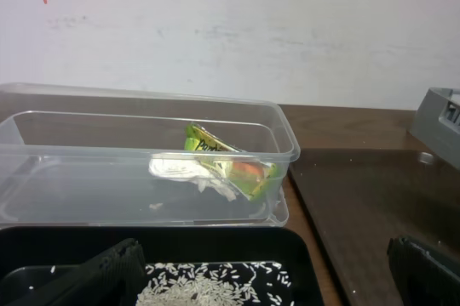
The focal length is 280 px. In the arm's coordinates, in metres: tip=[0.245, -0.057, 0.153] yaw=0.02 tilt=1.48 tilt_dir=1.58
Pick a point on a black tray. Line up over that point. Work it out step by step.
Black tray: at (28, 249)
Spot straight below the gripper: below the picture
Gap right in the picture ≈ -0.178 m
Gap up in the picture ≈ 0.091 m
Picture right, in the arm's axes = (cos(yaw), sin(yaw)) = (cos(0.02), sin(0.02)) = (1.000, 0.020)
Picture up, in the arm's axes = (-sin(yaw), cos(yaw)) = (-0.020, 1.000)
Move = gap right × picture right + gap up × picture up = -0.178 × (1.000, 0.020) + 0.091 × (-0.020, 1.000) = (-0.180, 0.087) m
Goal = tip + move = (0.245, -0.057) + (-0.180, 0.087) = (0.065, 0.030) m
Length of the move = √((-0.180)² + 0.087²) = 0.200 m
Lined up already (within 0.02 m)? 0.200 ≥ 0.02, so no
